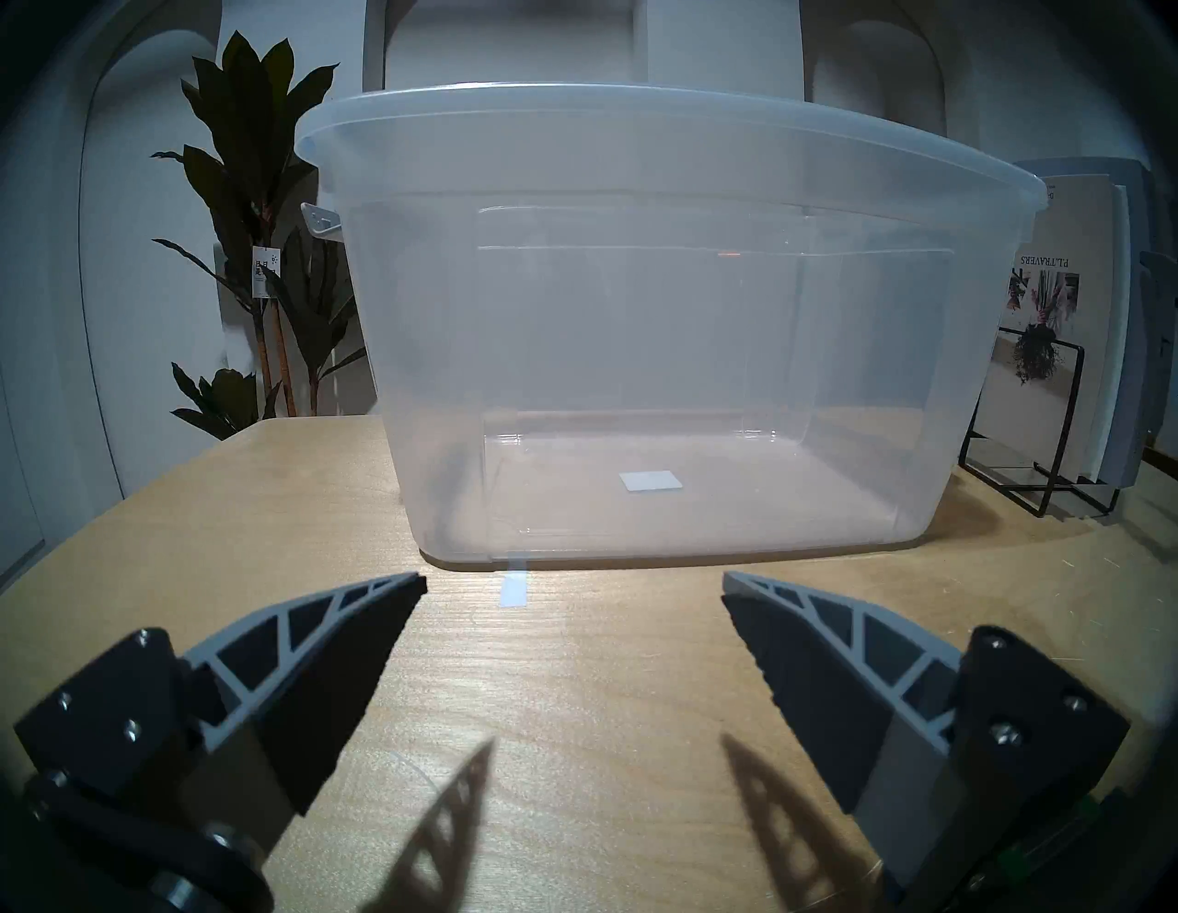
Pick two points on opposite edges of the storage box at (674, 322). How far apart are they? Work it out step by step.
True size ≈ 22.5 cm
Edges: (669, 89), (680, 555)
Size in pixels = √((680 − 669)² + (555 − 89)²) = 466 px
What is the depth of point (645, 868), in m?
0.11
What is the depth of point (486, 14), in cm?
115.7
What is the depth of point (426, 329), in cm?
19.6
